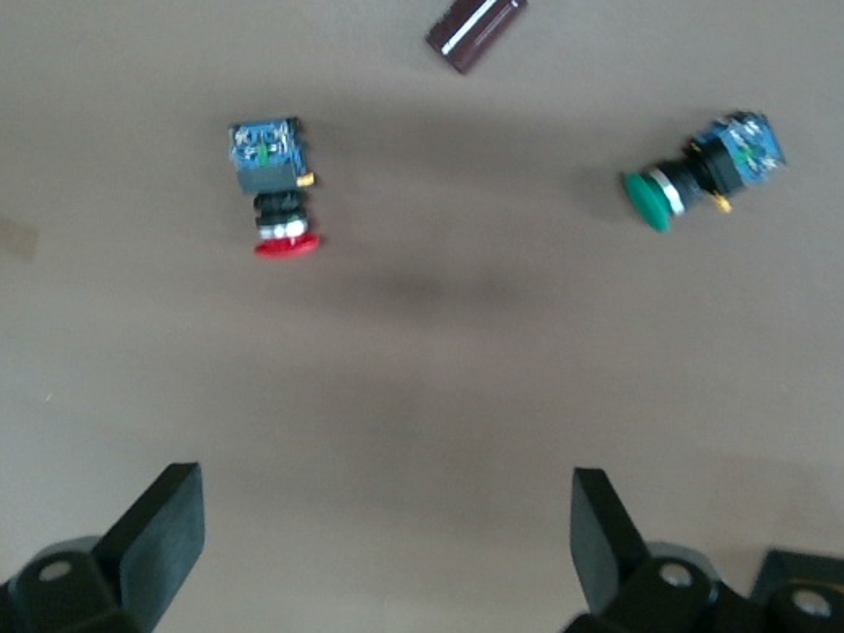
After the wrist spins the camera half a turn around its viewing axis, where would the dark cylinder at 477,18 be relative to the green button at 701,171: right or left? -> right
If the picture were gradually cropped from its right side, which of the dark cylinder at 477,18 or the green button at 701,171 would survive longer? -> the dark cylinder
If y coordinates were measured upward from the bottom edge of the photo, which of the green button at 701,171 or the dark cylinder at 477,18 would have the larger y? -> the dark cylinder
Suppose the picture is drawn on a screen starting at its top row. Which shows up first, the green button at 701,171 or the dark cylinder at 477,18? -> the dark cylinder
